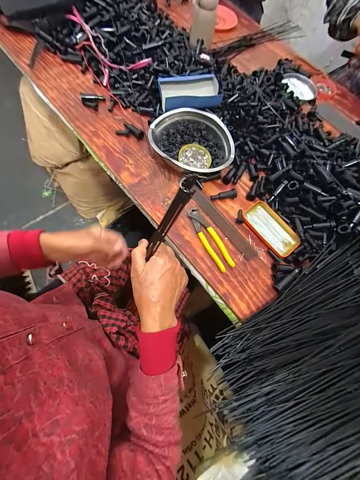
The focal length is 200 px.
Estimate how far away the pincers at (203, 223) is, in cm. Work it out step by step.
Edge pixels: (193, 208), (231, 267)
Physical span ~ 16.4 cm
Apparent span = sqrt((231 - 193)**2 + (267 - 208)**2) = 70 px
Distance = focal length * physical span / apparent span = 200 * 16.4 / 70 = 46.9 cm
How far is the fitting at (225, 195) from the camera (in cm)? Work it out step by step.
Edge pixels: (211, 200), (237, 192)
Physical span ~ 6.8 cm
Apparent span = sqrt((237 - 211)**2 + (200 - 192)**2) = 27 px
Distance = focal length * physical span / apparent span = 200 * 6.8 / 27 = 50.4 cm
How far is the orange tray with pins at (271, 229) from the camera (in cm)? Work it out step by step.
Edge pixels: (250, 207), (293, 251)
Physical span ~ 15.4 cm
Apparent span = sqrt((293 - 250)**2 + (251 - 207)**2) = 62 px
Distance = focal length * physical span / apparent span = 200 * 15.4 / 62 = 49.7 cm
